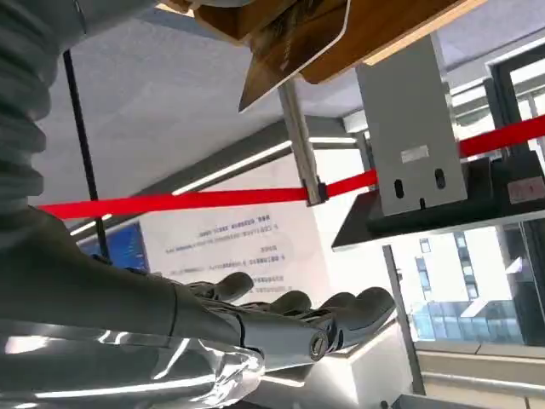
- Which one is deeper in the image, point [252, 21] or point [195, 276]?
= point [195, 276]
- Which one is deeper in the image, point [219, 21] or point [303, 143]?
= point [303, 143]
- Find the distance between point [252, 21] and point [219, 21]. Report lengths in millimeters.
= 14
